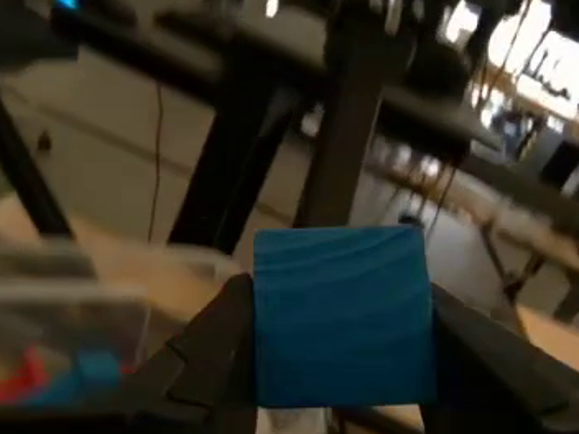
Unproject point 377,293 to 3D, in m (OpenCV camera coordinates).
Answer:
(0.015, 0.013, 0.091)

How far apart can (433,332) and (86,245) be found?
0.33m

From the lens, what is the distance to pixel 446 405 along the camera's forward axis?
8.4 cm

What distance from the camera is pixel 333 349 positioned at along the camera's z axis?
89 millimetres

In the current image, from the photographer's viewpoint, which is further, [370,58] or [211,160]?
[211,160]

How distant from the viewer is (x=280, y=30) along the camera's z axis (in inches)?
32.21

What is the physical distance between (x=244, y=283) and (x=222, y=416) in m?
0.04

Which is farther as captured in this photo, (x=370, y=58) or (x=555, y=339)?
(x=555, y=339)

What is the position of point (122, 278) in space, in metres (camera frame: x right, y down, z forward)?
(-0.127, 0.047, 0.405)

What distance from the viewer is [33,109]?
7.616 feet

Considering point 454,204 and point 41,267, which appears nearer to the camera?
point 41,267

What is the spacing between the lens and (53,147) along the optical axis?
2.11 meters

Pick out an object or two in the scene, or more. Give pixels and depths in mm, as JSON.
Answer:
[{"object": "blue block", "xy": [341, 316], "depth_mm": 90}]

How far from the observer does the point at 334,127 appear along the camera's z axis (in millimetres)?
464

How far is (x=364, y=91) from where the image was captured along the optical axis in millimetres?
470

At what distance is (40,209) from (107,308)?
4.69 inches

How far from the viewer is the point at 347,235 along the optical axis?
0.308 feet

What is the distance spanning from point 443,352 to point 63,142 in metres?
2.33
